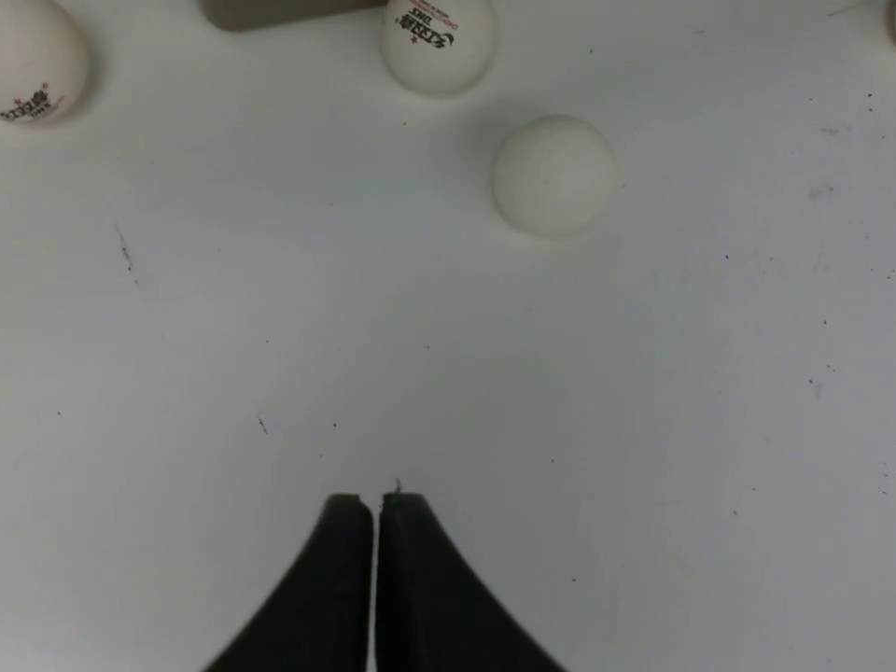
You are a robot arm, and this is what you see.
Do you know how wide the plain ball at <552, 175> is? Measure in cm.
3.9 cm
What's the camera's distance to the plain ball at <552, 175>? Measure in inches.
10.8 in
